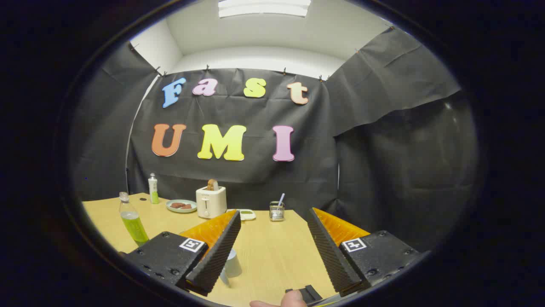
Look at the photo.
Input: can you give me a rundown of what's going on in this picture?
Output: it's a fisheye view of a table with a few things on it, like a toaster, a plate and a bottle of green liquid, with dark sheeting hung around it. big colorful letters are stuck on the backdrop, and two gripper jaws reach in from the bottom. someone's fingers are just visible at the lower edge.
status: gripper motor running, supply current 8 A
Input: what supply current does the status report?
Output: the supply current is 8 A.
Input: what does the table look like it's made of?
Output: it looks like pale wood.
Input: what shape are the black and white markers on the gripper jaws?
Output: they're square.
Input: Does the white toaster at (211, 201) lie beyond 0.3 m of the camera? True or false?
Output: True
